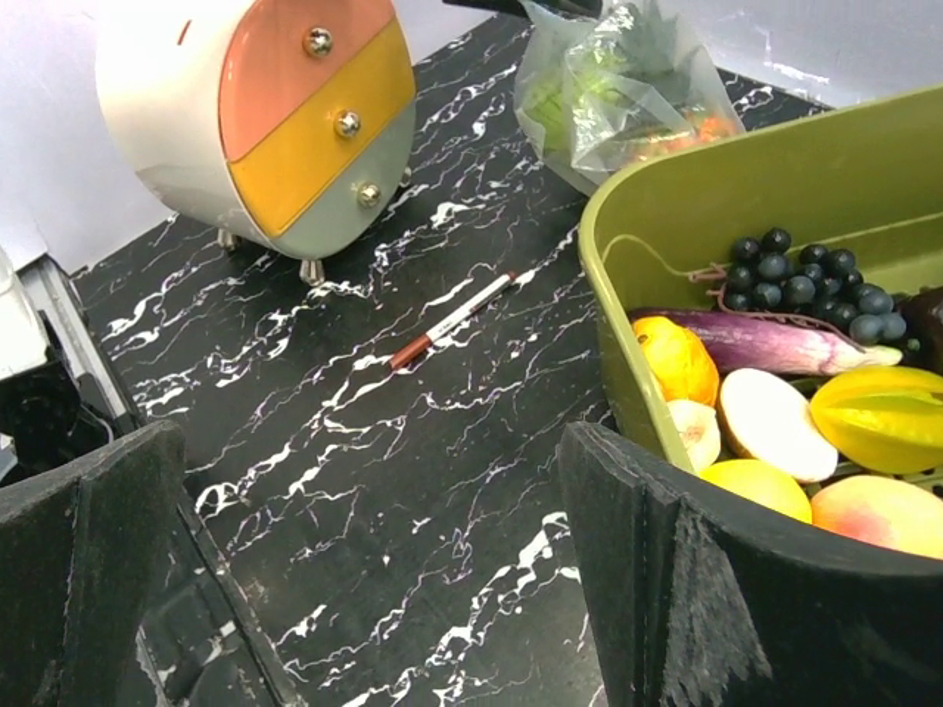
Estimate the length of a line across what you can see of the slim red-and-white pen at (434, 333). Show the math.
Real size ≈ 14.1 cm
Endpoints: (390, 367), (514, 274)
Apparent size = sqrt((514 - 390)^2 + (367 - 274)^2) = 155 px
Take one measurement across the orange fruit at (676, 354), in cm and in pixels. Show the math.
Real size ≈ 5.7 cm
Endpoints: (659, 317), (699, 402)
Apparent size = sqrt((699 - 659)^2 + (402 - 317)^2) = 94 px
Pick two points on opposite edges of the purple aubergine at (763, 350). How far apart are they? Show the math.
Real size ≈ 3.4 cm
Endpoints: (762, 371), (766, 319)
Apparent size = sqrt((766 - 762)^2 + (371 - 319)^2) = 52 px
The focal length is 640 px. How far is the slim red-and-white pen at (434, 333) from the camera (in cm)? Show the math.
Distance from the camera = focal length * real size / apparent size = 640 * 14.1 / 155 = 58.2 cm
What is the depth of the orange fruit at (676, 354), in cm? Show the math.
Distance from the camera = focal length * real size / apparent size = 640 * 5.7 / 94 = 38.8 cm
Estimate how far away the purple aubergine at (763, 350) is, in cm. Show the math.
Distance from the camera = focal length * real size / apparent size = 640 * 3.4 / 52 = 41.8 cm
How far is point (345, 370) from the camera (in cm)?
56.2
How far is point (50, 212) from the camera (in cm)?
72.6
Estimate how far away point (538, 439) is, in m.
0.48
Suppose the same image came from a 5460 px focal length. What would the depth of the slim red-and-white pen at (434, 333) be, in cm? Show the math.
Distance from the camera = focal length * real size / apparent size = 5460 * 14.1 / 155 = 496.7 cm
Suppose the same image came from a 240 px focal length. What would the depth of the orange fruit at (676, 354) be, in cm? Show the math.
Distance from the camera = focal length * real size / apparent size = 240 * 5.7 / 94 = 14.6 cm
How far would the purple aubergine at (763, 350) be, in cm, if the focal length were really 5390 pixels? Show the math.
Distance from the camera = focal length * real size / apparent size = 5390 * 3.4 / 52 = 352.4 cm
